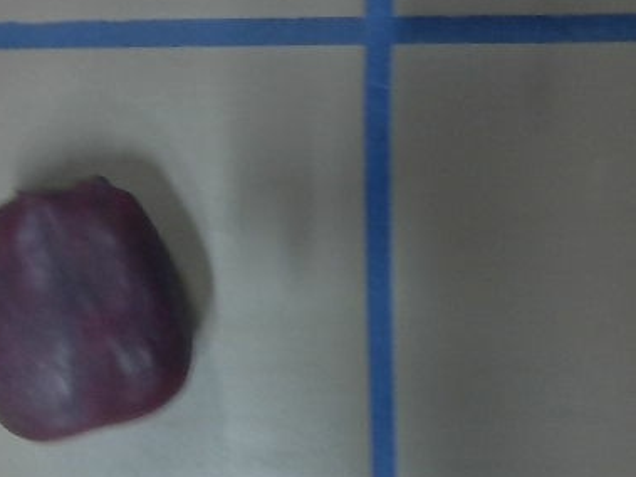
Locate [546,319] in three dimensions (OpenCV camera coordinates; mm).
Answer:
(88, 32, 301)

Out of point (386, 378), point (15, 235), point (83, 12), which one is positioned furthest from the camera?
point (386, 378)

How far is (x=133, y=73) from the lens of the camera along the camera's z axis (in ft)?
0.937

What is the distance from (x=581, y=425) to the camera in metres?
0.308

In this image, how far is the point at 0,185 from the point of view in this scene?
0.291 m

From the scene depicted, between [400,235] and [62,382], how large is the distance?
13.2 centimetres

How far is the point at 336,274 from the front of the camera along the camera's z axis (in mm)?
297

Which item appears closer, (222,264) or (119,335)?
(119,335)

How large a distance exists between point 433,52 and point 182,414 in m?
0.168

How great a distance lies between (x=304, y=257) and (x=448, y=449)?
0.316ft

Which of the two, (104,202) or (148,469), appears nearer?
(104,202)

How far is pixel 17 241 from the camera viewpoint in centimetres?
25.6

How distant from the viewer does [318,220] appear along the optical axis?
11.57 inches

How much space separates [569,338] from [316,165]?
11.9cm

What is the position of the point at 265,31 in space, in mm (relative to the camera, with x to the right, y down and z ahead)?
(-19, -75, 284)

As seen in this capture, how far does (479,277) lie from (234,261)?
9.4 centimetres

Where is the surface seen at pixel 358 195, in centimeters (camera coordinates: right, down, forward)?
(1.5, -1.6, 29.3)

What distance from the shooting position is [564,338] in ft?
0.993

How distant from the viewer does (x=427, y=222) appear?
11.63 inches

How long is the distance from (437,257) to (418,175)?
0.032 metres

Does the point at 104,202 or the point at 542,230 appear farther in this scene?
the point at 542,230

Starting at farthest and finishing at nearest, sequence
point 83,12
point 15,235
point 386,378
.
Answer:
1. point 386,378
2. point 83,12
3. point 15,235

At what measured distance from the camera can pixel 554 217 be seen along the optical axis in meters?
0.296
